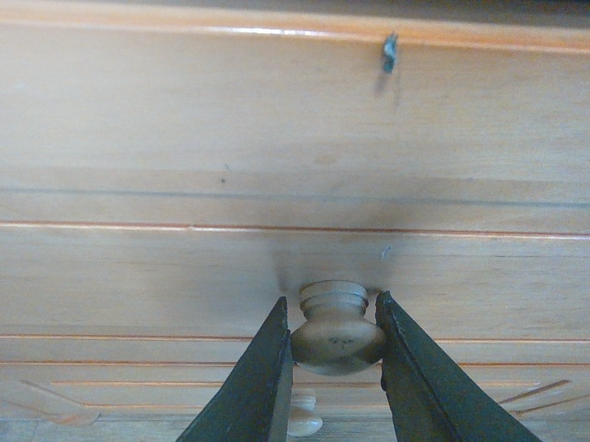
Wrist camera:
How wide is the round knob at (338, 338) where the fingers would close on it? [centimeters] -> 1.9
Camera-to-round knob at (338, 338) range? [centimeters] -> 8.2
